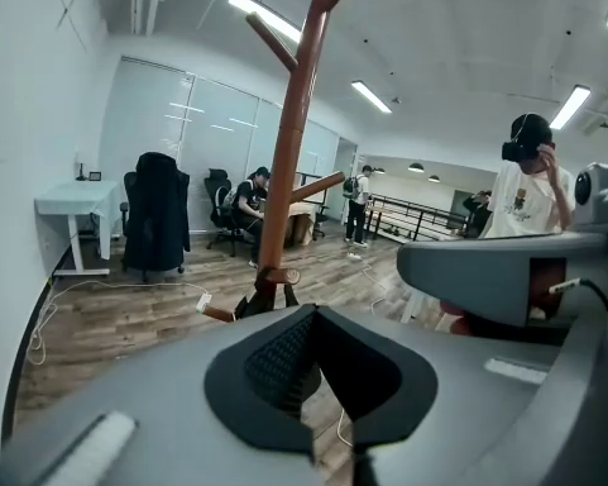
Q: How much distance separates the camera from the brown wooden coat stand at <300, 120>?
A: Roughly 192 millimetres.
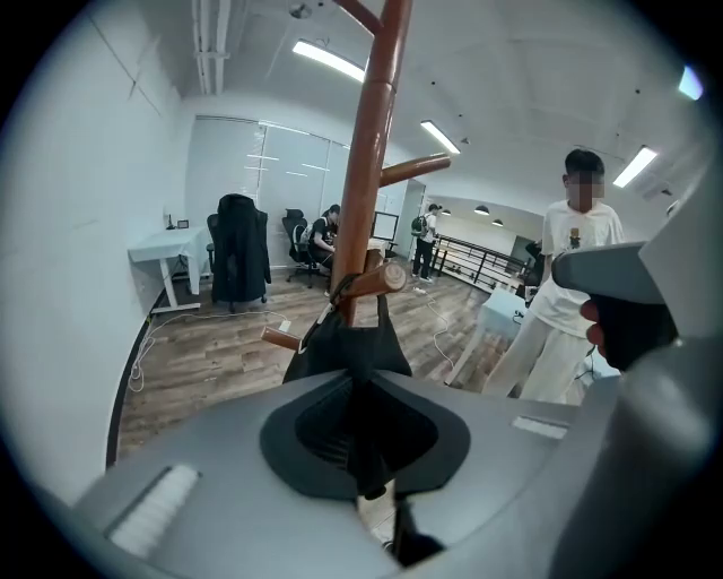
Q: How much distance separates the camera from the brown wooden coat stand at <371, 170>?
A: Roughly 123 millimetres.
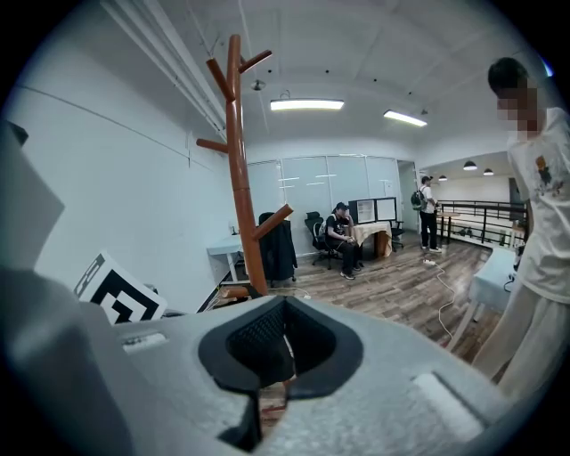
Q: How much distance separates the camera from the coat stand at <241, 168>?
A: Roughly 205 millimetres.
